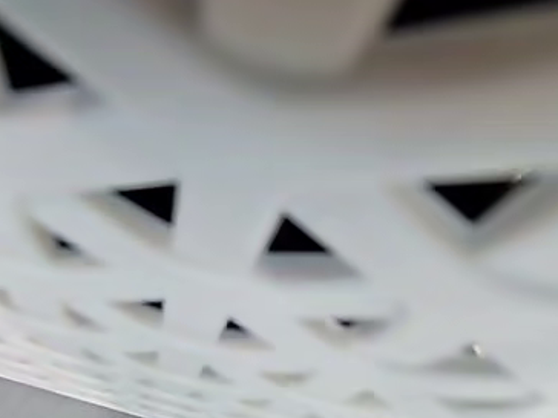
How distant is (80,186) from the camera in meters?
0.044

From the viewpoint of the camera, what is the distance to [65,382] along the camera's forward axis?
115 mm

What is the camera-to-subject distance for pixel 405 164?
49mm

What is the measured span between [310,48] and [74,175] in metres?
0.023

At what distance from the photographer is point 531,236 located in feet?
0.175

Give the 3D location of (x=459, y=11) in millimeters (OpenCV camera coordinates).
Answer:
(22, -24, 60)

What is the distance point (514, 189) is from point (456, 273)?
1.3 cm

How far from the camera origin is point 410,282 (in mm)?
62

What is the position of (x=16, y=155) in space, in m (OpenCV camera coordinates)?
(-0.022, -0.005, 0.040)

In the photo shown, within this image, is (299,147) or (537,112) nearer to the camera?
(299,147)

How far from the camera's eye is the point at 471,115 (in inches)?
1.78

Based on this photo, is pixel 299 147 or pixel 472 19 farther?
pixel 472 19

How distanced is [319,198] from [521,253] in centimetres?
2.4

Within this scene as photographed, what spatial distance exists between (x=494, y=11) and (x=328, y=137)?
0.031 meters

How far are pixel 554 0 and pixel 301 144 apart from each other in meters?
0.044

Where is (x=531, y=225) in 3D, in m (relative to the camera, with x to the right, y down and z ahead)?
(0.027, 0.002, 0.053)

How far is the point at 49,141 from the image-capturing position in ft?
0.125

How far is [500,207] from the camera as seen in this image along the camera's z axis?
54 mm

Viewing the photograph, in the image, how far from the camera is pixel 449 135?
0.150 feet
